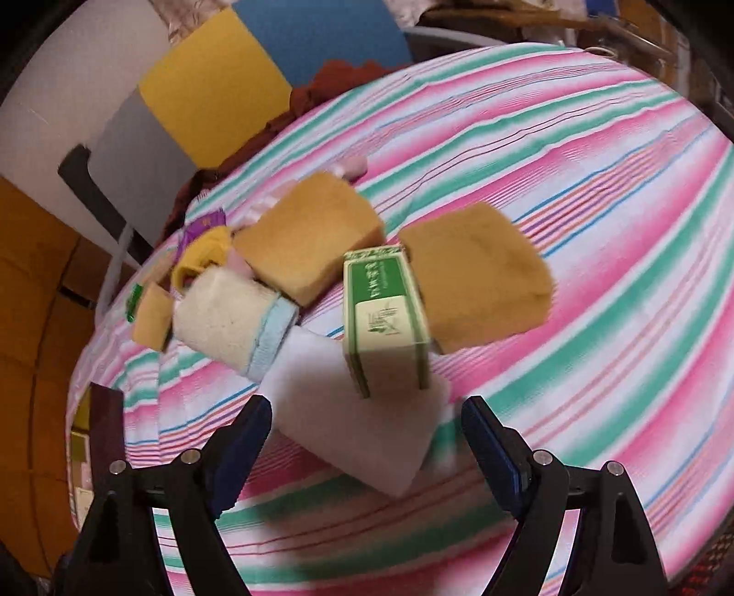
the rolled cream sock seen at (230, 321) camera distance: 5.6 in
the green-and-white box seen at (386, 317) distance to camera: 4.1 in
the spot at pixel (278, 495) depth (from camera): 5.3 in
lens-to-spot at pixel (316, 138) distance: 10.7 in
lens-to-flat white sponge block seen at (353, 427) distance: 4.7 in
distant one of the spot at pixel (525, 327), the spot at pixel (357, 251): the spot at pixel (357, 251)
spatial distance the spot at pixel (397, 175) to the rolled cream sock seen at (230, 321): 6.5 in
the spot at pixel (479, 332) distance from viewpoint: 4.7 in
